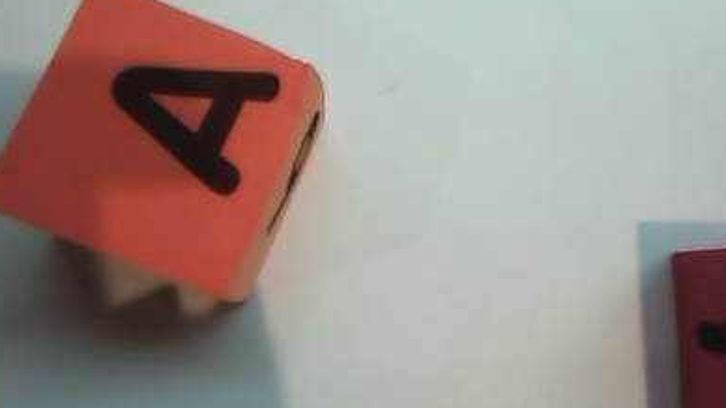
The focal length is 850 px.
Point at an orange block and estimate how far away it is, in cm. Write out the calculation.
Position in the image: (158, 146)
Edge pixels: (111, 255), (207, 23)
Apparent span = √((207 − 111)² + (255 − 23)²) = 251 px
Actual span ≈ 4.9 cm
Depth = focal length × actual span / apparent span = 850 × 4.9 / 251 = 16.6 cm
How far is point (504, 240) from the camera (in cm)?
22.4
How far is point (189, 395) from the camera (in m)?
0.206
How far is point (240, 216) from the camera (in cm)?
16.7
